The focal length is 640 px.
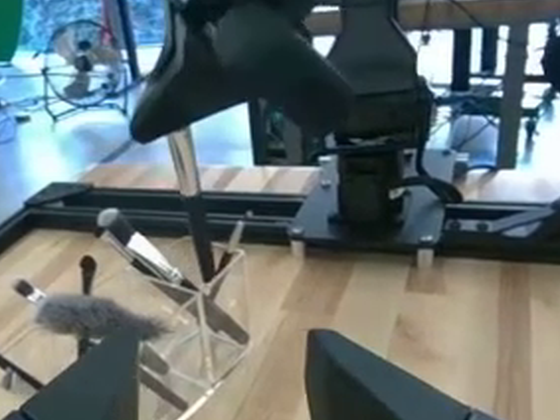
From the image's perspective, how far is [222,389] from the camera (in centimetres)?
43.7

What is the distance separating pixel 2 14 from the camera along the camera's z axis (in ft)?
14.50

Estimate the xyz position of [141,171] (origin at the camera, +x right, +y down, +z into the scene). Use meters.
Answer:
(-0.177, -0.049, 0.804)

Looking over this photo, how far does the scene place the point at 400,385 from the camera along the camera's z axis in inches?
3.37

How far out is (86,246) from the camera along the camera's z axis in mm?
650

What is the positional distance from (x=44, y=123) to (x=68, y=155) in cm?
79.7

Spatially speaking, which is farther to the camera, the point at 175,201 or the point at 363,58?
the point at 175,201

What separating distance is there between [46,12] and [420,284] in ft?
15.14

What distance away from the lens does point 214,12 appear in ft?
1.05

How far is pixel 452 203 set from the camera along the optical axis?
612 mm

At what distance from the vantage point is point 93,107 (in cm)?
433.2

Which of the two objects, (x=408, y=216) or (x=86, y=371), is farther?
(x=408, y=216)

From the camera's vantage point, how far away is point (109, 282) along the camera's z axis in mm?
580

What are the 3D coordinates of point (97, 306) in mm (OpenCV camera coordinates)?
(-93, 49, 317)

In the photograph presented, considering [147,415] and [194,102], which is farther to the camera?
[147,415]

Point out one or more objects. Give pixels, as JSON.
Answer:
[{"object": "small clear holder", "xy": [194, 363]}, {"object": "thin dark brush", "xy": [188, 193]}]

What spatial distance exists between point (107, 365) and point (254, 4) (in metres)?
0.26

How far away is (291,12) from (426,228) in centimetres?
30.5
